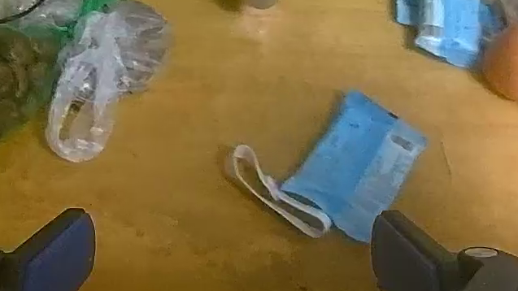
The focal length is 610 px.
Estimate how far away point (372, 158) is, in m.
0.47
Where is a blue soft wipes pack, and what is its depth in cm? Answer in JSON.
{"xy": [354, 173], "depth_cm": 45.3}
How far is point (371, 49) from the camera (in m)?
0.58
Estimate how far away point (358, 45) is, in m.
0.58
